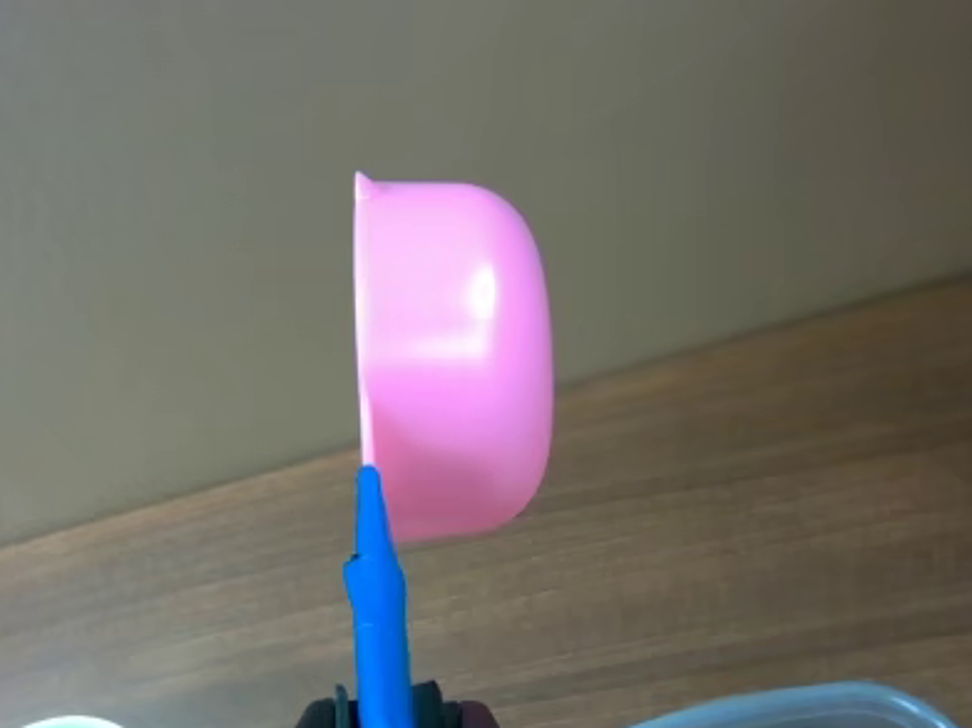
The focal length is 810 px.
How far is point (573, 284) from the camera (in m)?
0.544
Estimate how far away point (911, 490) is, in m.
0.461
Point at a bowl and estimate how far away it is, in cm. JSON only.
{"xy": [836, 719], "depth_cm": 33.8}
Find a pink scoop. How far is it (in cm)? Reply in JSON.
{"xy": [453, 311], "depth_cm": 12.6}
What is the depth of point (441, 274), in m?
0.127
